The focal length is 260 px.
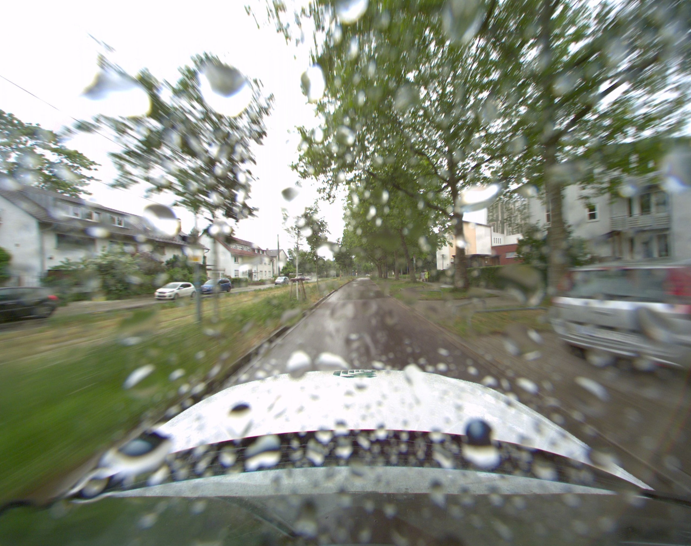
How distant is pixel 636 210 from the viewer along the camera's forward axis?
1768 cm

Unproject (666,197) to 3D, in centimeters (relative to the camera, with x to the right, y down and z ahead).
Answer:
(2133, -494, 1677)

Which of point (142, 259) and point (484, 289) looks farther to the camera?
point (142, 259)

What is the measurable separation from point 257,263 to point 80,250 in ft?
126

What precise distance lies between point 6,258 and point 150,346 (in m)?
28.2

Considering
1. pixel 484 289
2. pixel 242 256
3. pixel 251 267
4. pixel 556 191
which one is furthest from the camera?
pixel 251 267

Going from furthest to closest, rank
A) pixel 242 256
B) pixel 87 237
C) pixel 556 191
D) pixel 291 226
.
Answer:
pixel 242 256, pixel 87 237, pixel 291 226, pixel 556 191

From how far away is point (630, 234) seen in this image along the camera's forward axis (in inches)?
707

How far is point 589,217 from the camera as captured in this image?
19.8m

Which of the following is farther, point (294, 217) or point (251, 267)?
point (251, 267)

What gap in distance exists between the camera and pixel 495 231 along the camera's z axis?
65.9 meters

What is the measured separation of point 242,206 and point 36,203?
2885 cm

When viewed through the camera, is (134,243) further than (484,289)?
Yes

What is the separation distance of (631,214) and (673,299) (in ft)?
69.1

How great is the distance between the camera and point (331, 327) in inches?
292

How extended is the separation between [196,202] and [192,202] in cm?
19

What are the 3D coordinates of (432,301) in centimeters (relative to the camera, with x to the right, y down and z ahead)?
(425, 137, 1257)

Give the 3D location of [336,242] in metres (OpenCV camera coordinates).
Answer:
(-1.41, -4.71, 41.15)

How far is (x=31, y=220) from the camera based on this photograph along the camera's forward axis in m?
20.8

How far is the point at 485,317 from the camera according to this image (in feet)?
22.8

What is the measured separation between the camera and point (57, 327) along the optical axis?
9.57 metres

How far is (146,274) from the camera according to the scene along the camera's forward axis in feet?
88.2

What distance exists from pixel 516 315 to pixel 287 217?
10.5 metres
